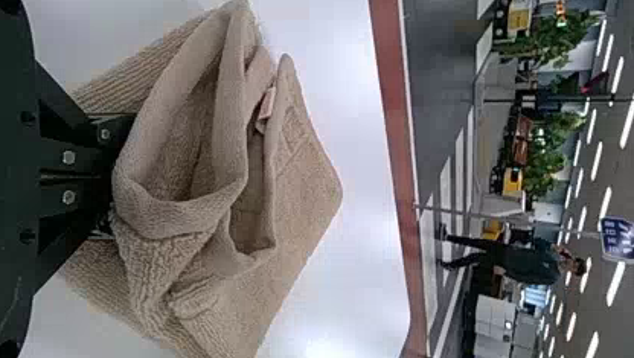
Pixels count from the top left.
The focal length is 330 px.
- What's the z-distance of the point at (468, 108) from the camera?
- about 5838 millimetres
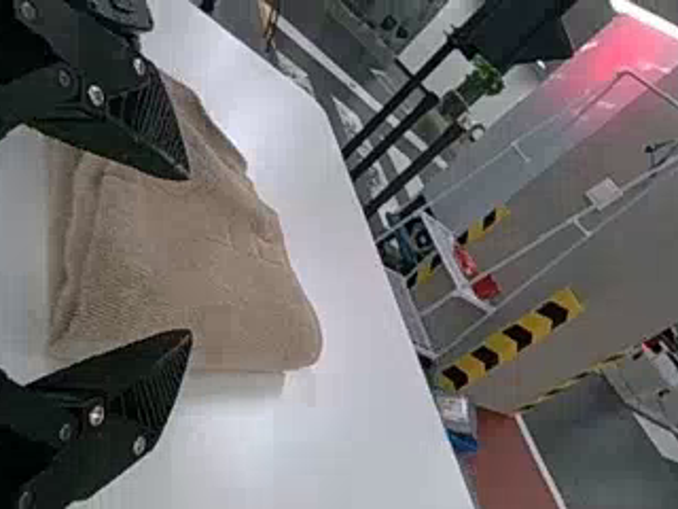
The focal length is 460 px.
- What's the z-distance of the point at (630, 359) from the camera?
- about 5828 millimetres
